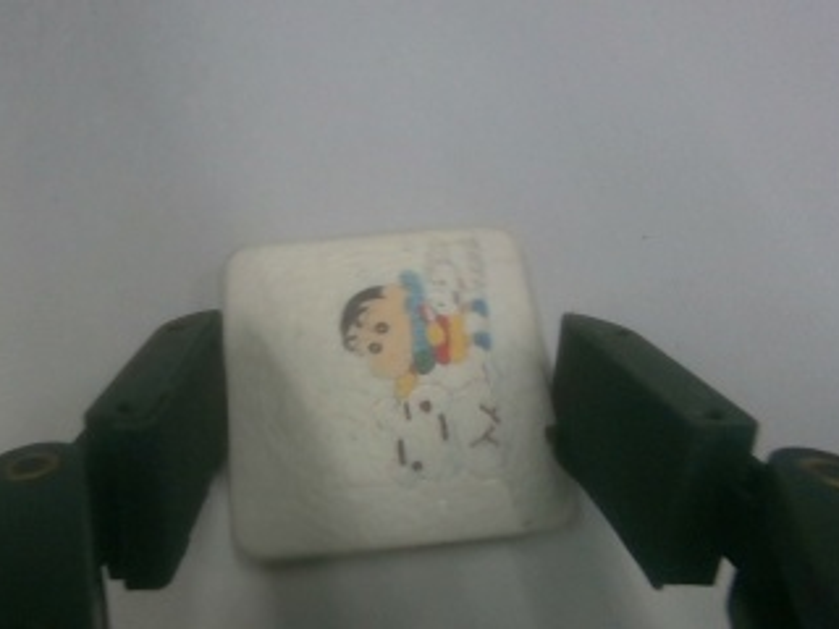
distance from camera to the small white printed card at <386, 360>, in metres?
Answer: Its depth is about 0.104 metres.
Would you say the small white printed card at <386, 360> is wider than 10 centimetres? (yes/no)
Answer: no
